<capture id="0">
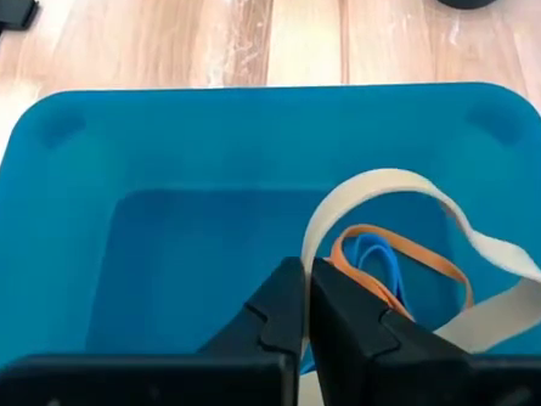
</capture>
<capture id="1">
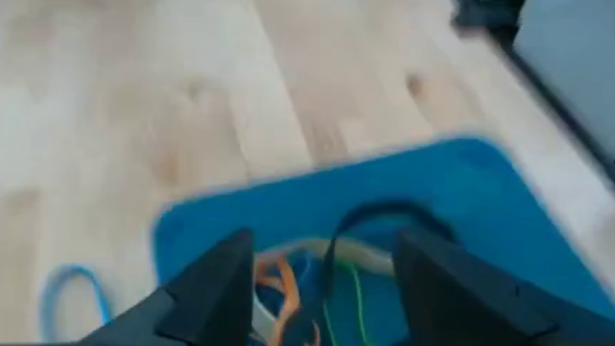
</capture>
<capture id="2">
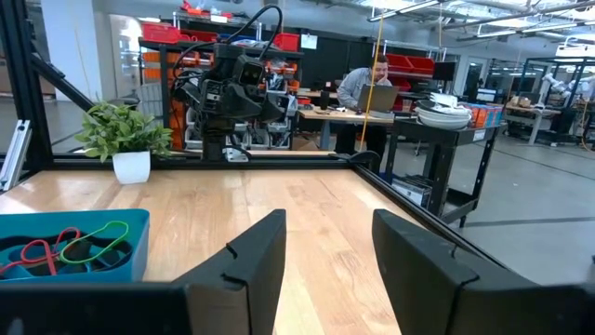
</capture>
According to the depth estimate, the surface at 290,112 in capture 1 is thirty-five centimetres from the camera.
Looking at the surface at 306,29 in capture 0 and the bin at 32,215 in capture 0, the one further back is the surface at 306,29 in capture 0.
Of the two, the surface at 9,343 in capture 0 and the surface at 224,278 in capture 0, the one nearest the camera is the surface at 9,343 in capture 0.
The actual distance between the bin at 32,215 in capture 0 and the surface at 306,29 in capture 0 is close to eighteen centimetres.
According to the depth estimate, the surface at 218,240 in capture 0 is nineteen centimetres from the camera.
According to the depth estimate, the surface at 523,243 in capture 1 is twenty-four centimetres from the camera.
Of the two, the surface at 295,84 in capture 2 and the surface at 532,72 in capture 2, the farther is the surface at 532,72 in capture 2.
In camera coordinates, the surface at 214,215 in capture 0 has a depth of nineteen centimetres.
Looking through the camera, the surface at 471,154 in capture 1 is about twenty-six centimetres away.
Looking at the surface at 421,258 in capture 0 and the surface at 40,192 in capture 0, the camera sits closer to the surface at 40,192 in capture 0.
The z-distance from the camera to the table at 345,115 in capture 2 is two hundred forty-five centimetres.
